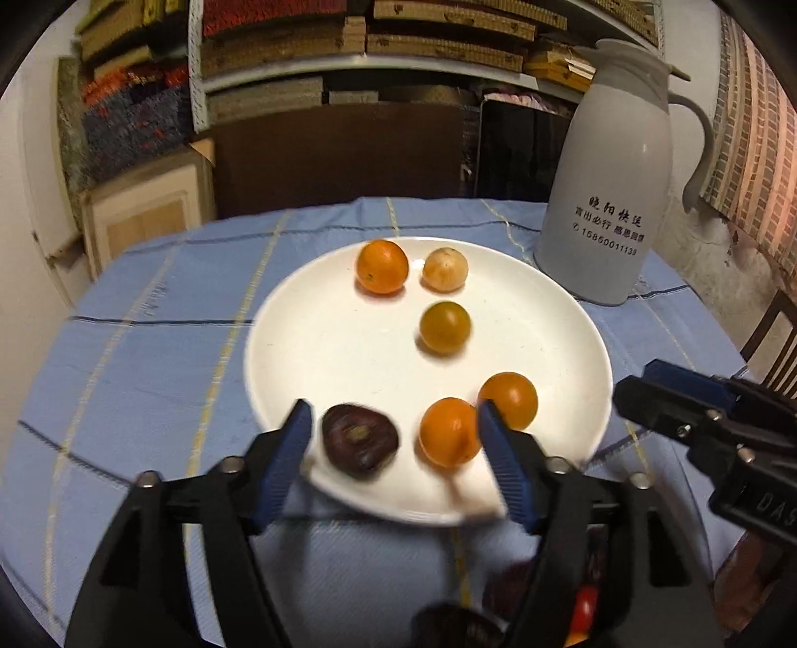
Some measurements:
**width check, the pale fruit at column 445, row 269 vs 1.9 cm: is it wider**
yep

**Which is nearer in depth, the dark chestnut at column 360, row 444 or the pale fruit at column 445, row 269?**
dark chestnut

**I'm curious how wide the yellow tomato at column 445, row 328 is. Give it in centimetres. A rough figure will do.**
4

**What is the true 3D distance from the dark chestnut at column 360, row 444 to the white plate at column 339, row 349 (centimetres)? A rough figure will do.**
10

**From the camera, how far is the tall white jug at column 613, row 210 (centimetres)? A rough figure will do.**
23

